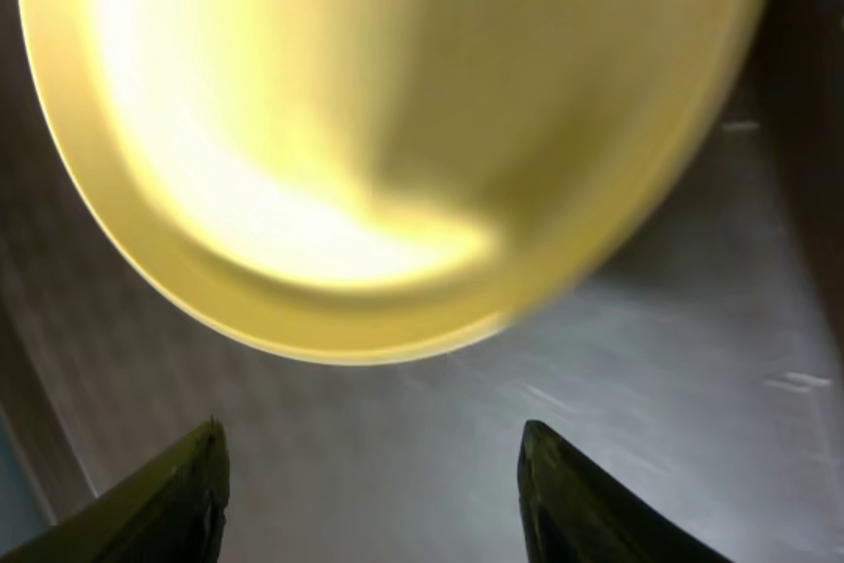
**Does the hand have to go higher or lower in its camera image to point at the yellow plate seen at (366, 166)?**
The answer is up.

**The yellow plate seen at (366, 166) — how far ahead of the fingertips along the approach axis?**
0.071 m from the fingertips.

